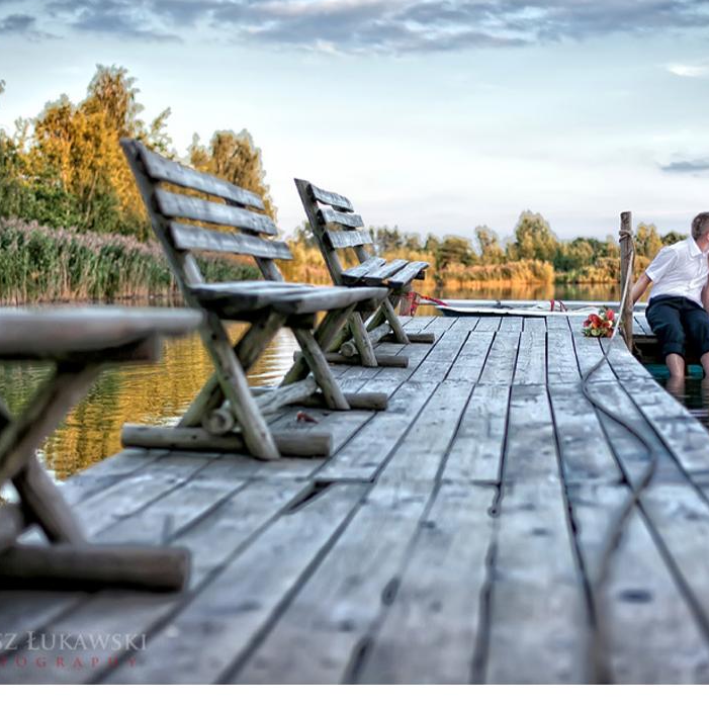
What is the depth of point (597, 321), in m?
6.117
